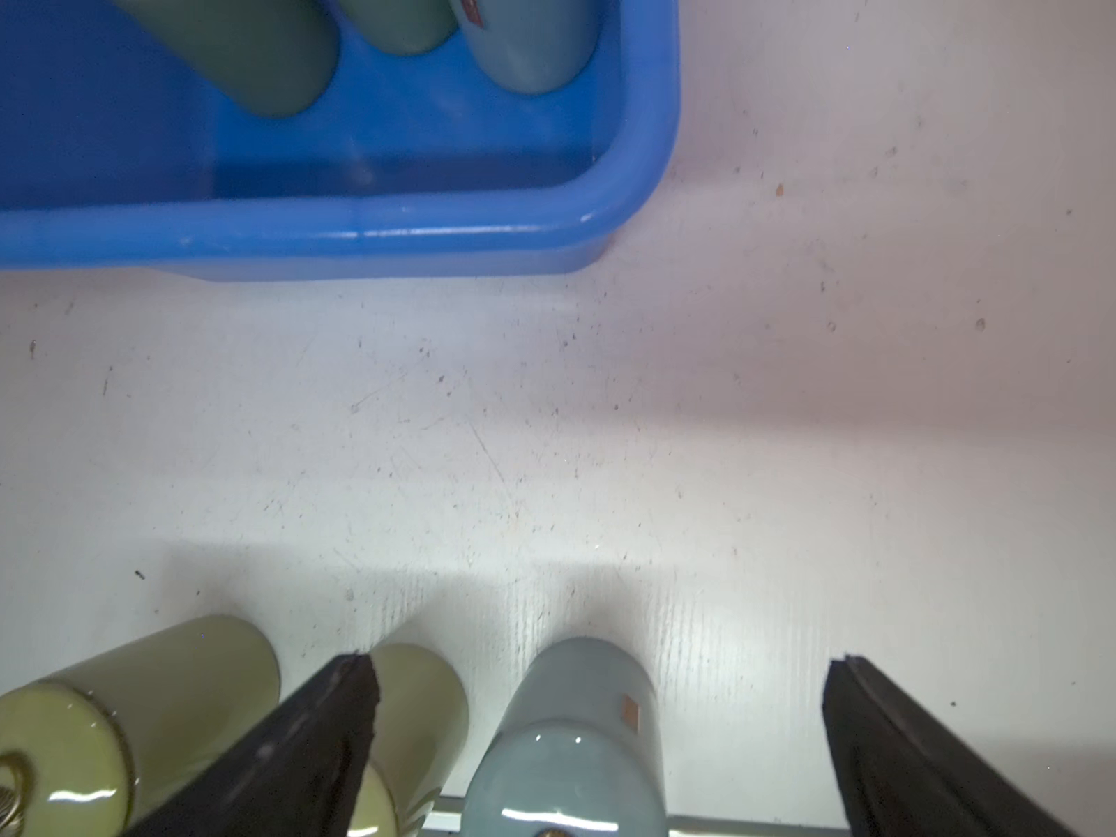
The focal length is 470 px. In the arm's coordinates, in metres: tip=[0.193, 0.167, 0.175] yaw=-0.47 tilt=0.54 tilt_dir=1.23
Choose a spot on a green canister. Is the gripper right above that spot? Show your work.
Green canister: at (84, 748)
Going straight down, the gripper lands at: (636, 536)
Error right in the picture ≈ -0.211 m
Error up in the picture ≈ -0.064 m
Picture right, in the arm's axes = (cos(yaw), sin(yaw)) = (cos(-0.47), sin(-0.47)) = (0.892, -0.453)
Picture up, in the arm's axes = (-sin(yaw), cos(yaw)) = (0.453, 0.892)
Move = error right · picture right + error up · picture up = -0.211 · (0.892, -0.453) + (-0.064) · (0.453, 0.892) = (-0.217, 0.038) m
Goal = tip + move = (0.193, 0.167) + (-0.217, 0.038) = (-0.024, 0.205) m
Distance to move = √((-0.217)² + 0.038²) = 0.220 m
Lined up (within 0.02 m)? 0.220 ≥ 0.02, so no
